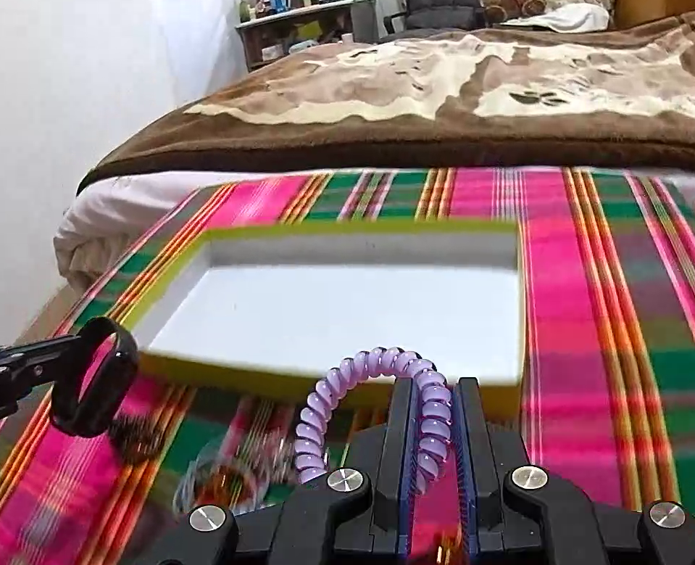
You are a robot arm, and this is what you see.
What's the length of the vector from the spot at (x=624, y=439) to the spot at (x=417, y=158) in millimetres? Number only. 477
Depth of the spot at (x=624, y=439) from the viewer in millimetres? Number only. 187
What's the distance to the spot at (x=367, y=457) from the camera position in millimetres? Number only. 86
